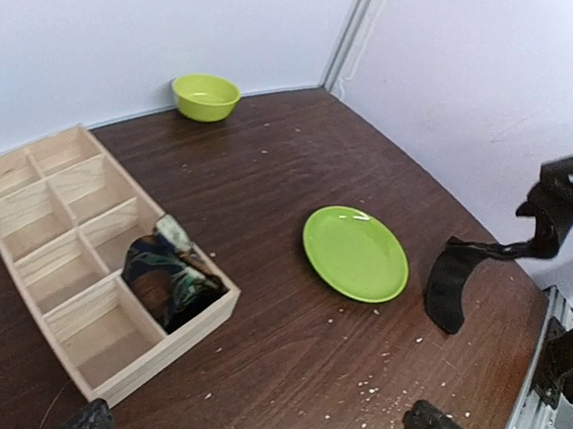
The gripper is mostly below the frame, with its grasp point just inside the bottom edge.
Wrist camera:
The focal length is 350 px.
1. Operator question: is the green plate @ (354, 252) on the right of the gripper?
yes
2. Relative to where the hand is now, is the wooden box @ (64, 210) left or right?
Easy: left.
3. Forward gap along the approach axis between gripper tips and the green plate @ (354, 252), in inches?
Roughly 13.5in.
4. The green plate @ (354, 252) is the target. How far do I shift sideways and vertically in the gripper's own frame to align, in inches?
It's 4.9in right and 4.2in down.
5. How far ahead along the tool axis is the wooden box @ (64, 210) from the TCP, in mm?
I'd say 244mm.
